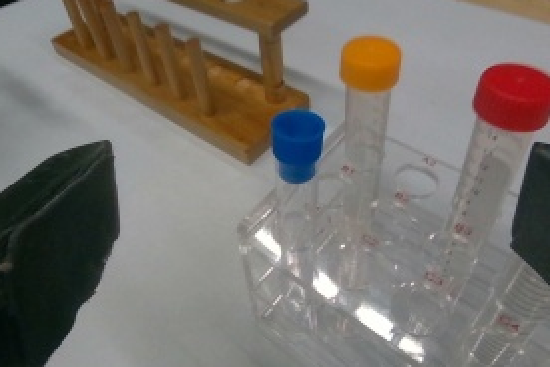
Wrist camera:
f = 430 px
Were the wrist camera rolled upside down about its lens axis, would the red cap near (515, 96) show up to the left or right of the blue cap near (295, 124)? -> left
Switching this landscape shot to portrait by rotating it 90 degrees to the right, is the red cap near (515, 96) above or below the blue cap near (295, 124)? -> below
